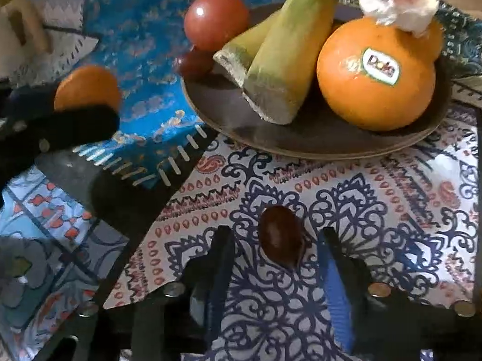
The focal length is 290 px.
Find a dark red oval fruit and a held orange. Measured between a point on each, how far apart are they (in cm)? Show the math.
Dark red oval fruit: at (279, 237), depth: about 12.1 cm
Held orange: at (87, 86), depth: about 11.0 cm
Difference in the image plane: about 11.1 cm
Depth difference = 12.1 - 11.0 = 1.1 cm
Distance = sqrt(difference in the image plane^2 + depth difference^2) = sqrt(11.1^2 + 1.1^2) = 11.2 cm
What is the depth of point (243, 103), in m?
0.182
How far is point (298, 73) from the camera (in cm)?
14.8
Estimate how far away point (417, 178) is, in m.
0.146
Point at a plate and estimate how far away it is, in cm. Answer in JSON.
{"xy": [318, 135], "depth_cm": 15.6}
